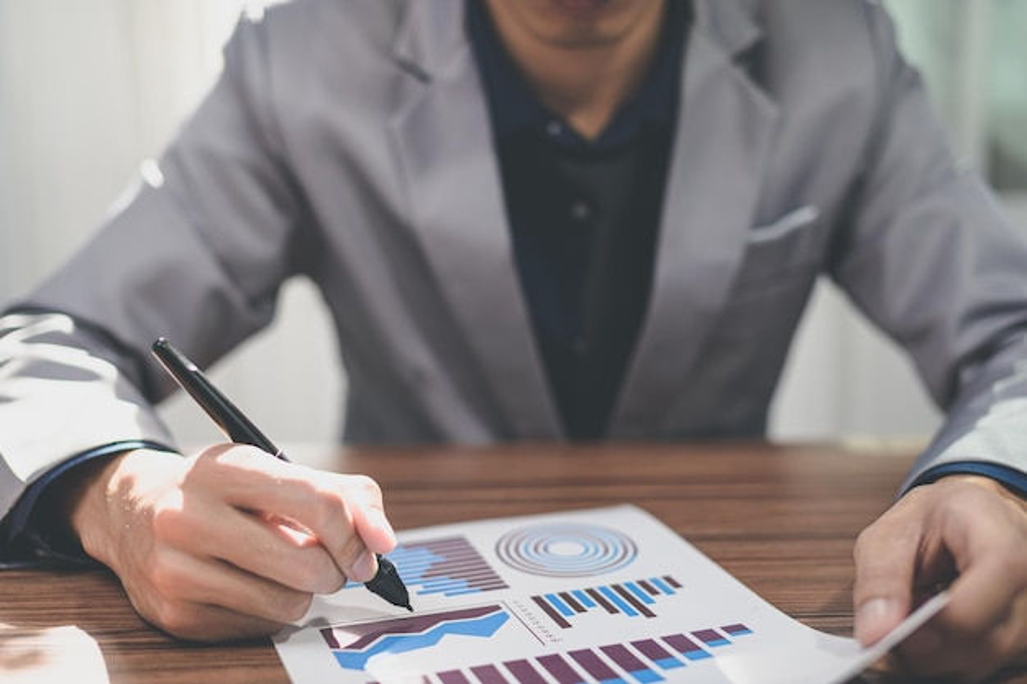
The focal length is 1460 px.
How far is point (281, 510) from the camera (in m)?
0.476
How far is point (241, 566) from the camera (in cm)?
47.9
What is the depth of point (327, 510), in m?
0.473
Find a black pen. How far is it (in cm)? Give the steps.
Location: (258, 440)
Edges: (156, 342), (412, 611)
Apparent size = √((412 − 156)² + (611 − 342)²) = 371 px
Actual size ≈ 12.8 cm
Depth = focal length × actual size / apparent size = 1460 × 12.8 / 371 = 50.4 cm
